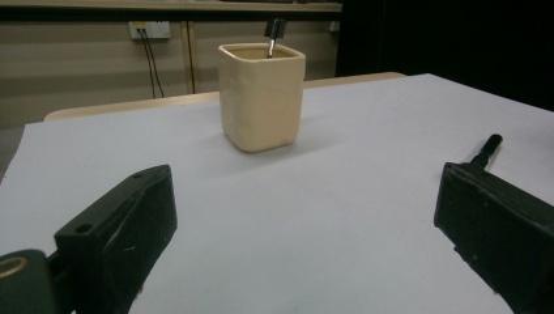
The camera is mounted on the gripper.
<question>What depth does the camera see the point at (446,127) at?</question>
<answer>About 43.3 centimetres from the camera.</answer>
<question>Give me the depth of the point at (319,100).</question>
<answer>Close to 50.4 centimetres.</answer>
<question>Note to self: check how much farther the point at (241,110) is from the camera than the point at (388,240).</question>
<answer>The point at (241,110) is farther by 7.0 centimetres.</answer>
<question>The point at (119,297) or the point at (455,285): which one is nearer the camera?</question>
<answer>The point at (119,297).</answer>
<question>Tell me the distance from the viewpoint to the point at (81,202).</question>
<answer>25.2 centimetres, roughly.</answer>
<question>What is the direct line distance between the point at (388,240) and the point at (241,110)?</question>
<answer>19.0 centimetres</answer>
